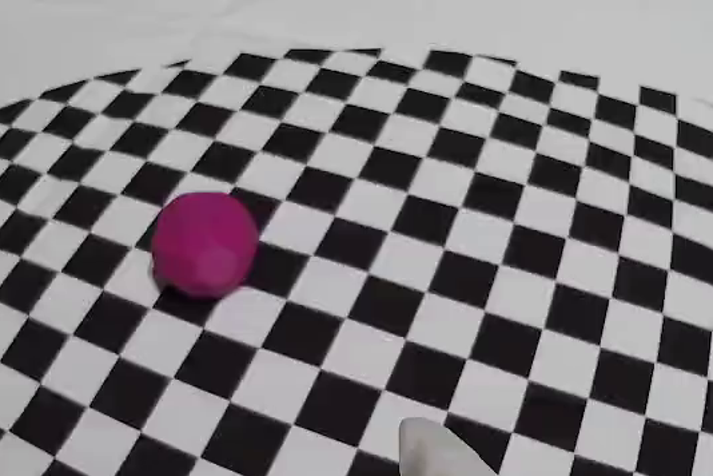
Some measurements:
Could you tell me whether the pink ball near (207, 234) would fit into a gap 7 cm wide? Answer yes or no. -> yes
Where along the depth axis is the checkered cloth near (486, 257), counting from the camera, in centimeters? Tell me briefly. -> Roughly 24.6 cm from the viewpoint.
